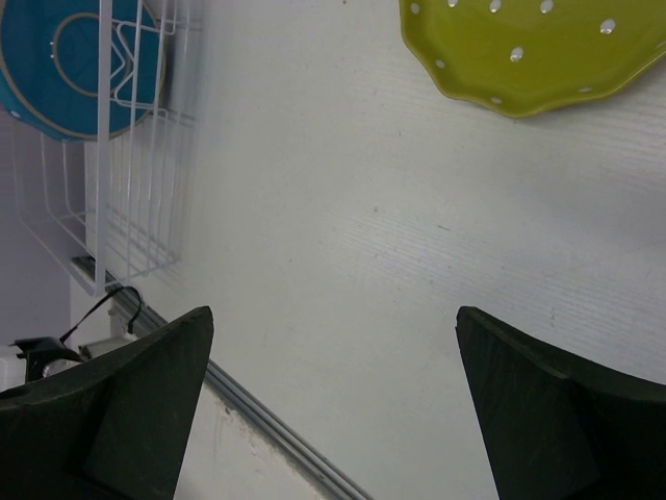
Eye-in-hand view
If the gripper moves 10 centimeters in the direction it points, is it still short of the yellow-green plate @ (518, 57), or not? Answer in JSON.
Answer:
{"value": true}
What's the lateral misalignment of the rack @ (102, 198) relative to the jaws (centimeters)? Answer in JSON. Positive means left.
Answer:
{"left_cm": 24.8}
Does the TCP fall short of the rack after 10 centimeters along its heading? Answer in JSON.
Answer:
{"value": true}
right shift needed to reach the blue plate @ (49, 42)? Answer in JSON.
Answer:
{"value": false}
